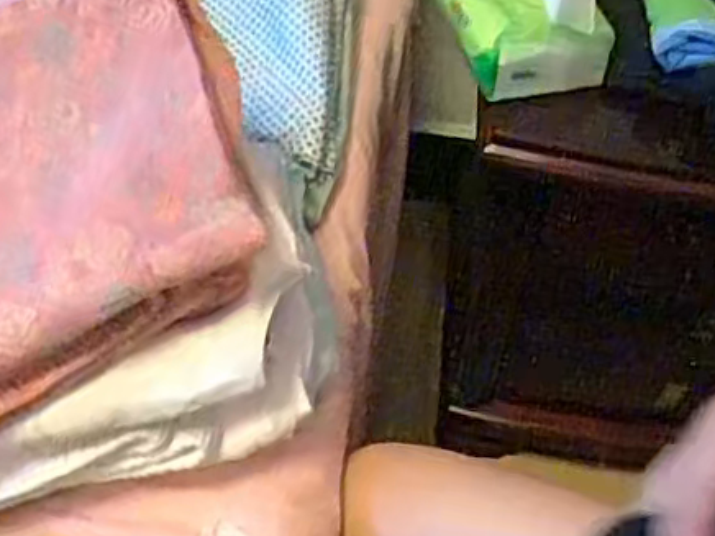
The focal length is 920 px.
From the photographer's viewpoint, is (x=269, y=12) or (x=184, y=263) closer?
(x=184, y=263)

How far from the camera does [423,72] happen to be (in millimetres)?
1145

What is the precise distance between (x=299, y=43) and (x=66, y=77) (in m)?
0.222

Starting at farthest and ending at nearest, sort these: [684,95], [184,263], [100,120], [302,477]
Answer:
[684,95] > [302,477] > [100,120] > [184,263]

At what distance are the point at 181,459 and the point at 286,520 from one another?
86 mm

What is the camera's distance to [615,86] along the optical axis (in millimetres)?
676

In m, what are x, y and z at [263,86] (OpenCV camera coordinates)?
(-0.065, -0.128, 0.647)

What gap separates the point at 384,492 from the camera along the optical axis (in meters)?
0.582

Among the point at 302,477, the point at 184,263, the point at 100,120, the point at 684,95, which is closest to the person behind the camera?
the point at 184,263

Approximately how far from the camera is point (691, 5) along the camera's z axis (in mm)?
694

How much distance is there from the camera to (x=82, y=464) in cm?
46.6

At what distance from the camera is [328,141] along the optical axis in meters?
0.648

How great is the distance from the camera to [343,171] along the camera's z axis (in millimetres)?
662

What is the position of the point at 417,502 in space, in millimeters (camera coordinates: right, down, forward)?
(38, 148, 577)

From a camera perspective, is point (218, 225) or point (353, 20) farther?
point (353, 20)

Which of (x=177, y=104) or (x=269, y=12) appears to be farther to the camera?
(x=269, y=12)

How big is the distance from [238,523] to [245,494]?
0.017 metres

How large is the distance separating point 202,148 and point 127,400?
124 mm

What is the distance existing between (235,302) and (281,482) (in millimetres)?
139

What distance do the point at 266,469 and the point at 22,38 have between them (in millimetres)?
270

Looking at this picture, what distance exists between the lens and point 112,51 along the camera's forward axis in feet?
1.551

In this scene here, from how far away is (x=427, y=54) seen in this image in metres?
1.118

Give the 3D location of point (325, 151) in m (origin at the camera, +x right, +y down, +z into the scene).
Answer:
(-0.022, -0.082, 0.643)
